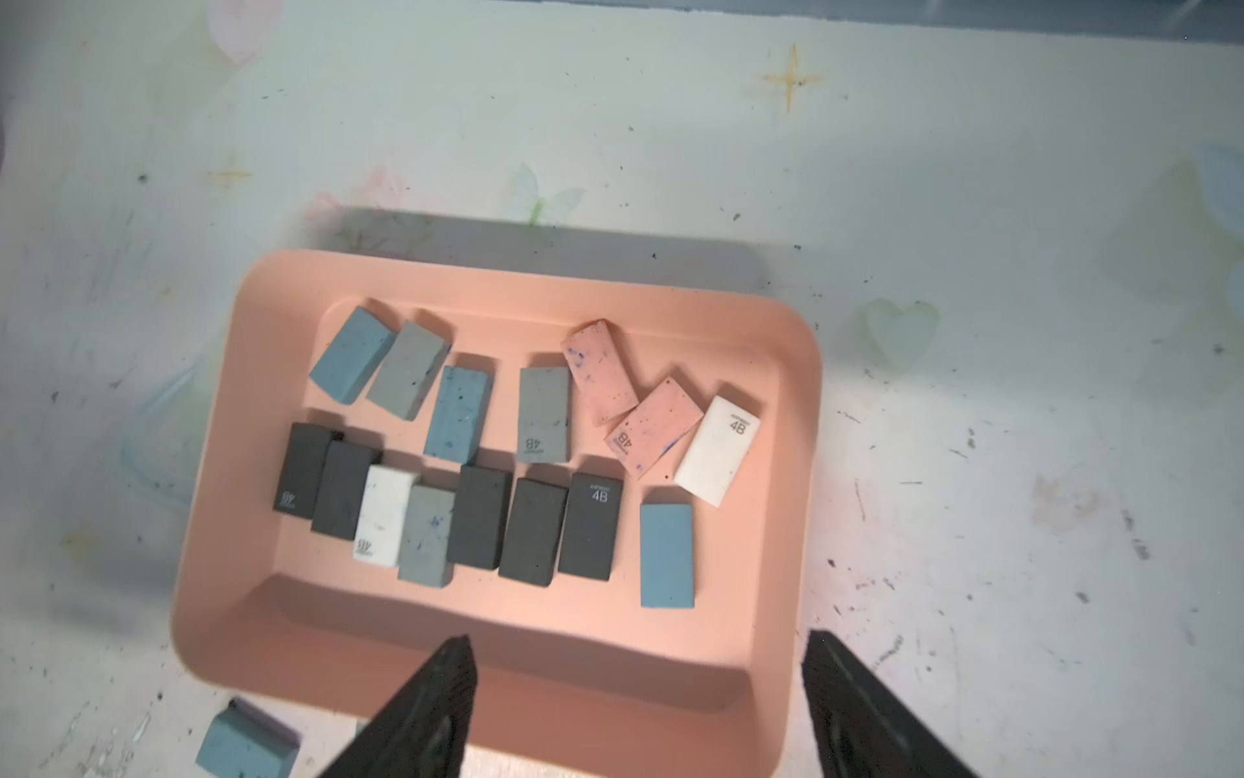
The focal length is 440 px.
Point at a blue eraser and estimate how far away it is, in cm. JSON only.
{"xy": [667, 555], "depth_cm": 20.6}
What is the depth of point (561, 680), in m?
0.216
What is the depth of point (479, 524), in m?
0.214
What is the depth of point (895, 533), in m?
0.207
